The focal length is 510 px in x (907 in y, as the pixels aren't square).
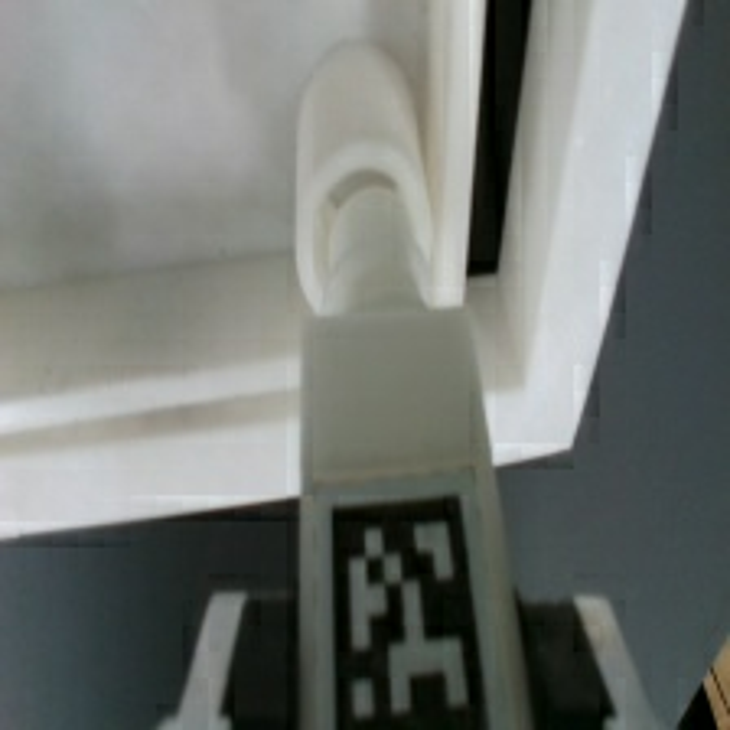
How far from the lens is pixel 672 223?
6.77 inches

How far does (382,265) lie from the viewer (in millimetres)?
92

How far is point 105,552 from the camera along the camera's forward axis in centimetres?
21.2

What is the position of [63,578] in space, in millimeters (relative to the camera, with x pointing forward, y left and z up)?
(217, 129, -52)

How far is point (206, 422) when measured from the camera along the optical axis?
146 millimetres

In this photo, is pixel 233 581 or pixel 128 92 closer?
pixel 128 92

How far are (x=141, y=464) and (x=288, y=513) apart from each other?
2.98 inches

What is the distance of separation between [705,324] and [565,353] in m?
0.08

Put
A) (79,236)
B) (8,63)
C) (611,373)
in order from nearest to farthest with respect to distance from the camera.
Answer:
(8,63)
(79,236)
(611,373)

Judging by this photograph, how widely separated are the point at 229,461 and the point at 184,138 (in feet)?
0.17

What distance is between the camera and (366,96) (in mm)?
123

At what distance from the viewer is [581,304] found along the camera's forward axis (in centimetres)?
14.0

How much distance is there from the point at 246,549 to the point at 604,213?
0.16m

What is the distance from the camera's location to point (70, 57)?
0.13 m

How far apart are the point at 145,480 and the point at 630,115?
0.14 m

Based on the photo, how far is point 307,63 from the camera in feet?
0.44

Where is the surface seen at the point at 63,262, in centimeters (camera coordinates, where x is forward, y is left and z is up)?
(14.9, 8.8, 1.6)

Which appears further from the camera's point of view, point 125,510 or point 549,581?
point 549,581

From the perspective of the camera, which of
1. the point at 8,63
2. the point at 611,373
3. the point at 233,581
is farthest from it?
the point at 233,581

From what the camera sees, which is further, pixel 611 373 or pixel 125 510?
pixel 611 373

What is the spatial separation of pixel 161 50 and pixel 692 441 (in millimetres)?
221

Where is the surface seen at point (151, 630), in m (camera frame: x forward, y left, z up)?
(0.239, 0.101, -0.071)

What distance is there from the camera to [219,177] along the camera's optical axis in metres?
0.14
